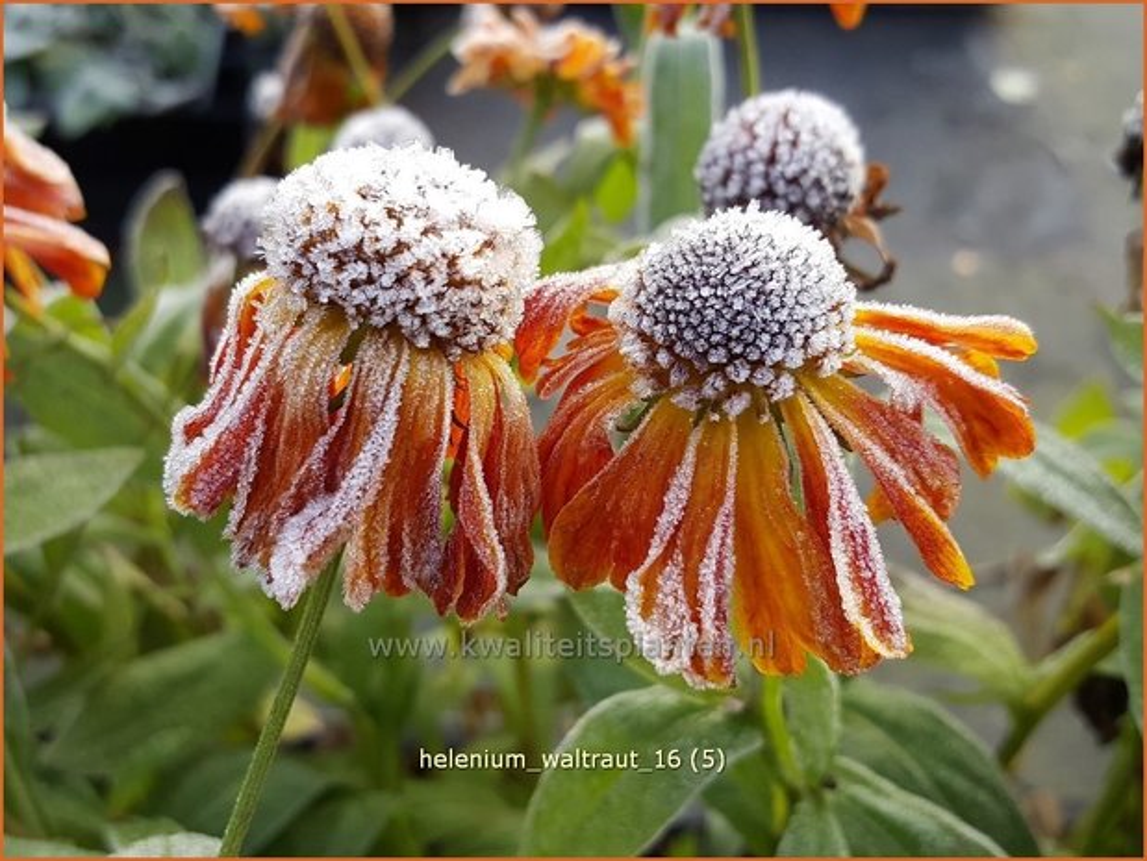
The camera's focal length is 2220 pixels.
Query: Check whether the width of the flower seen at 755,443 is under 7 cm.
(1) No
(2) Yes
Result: (2)
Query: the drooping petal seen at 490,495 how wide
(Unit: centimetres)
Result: 0.7 cm.
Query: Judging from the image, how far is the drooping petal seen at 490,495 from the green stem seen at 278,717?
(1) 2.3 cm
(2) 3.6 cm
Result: (1)
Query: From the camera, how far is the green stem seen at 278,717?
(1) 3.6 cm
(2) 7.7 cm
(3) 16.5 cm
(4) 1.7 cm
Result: (3)
